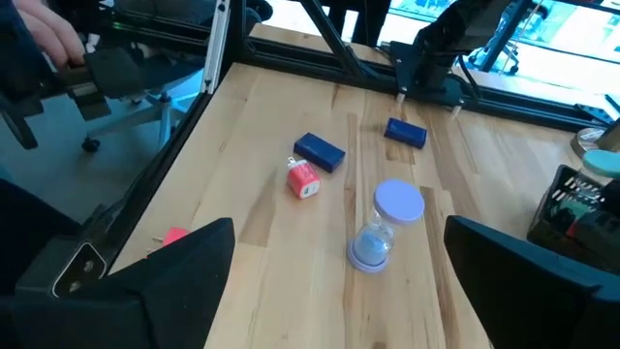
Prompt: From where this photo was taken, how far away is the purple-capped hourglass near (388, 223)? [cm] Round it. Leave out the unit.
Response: 27

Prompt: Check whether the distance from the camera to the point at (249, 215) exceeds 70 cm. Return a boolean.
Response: false

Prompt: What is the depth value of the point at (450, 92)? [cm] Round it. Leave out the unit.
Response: 57

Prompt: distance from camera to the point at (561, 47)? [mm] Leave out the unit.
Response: 3040

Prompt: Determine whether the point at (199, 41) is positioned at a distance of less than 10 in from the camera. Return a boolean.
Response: false

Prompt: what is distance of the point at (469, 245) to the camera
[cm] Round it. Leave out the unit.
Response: 9

